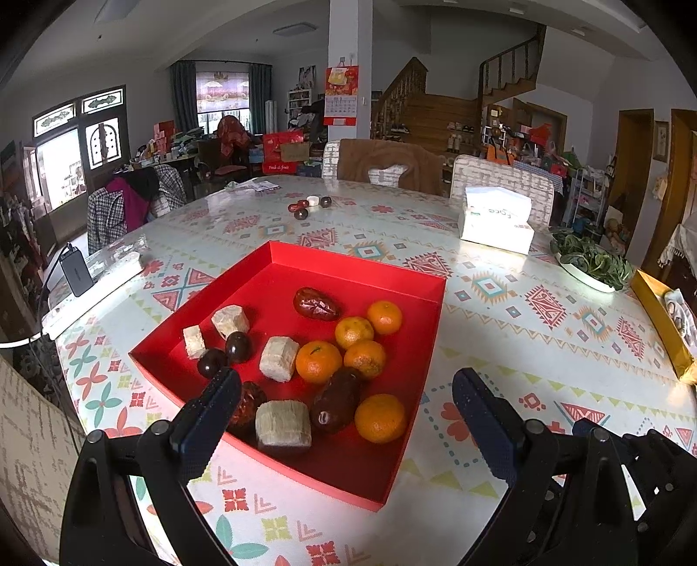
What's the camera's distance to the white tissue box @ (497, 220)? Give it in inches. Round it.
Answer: 16 in
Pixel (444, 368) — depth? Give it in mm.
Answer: 221 mm
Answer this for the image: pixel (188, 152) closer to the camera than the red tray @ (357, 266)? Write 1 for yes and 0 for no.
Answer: 0
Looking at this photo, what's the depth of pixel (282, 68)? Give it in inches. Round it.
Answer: 188 in
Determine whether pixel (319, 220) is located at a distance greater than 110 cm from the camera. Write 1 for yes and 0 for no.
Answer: 0
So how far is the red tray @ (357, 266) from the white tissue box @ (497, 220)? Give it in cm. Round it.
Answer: 28 cm
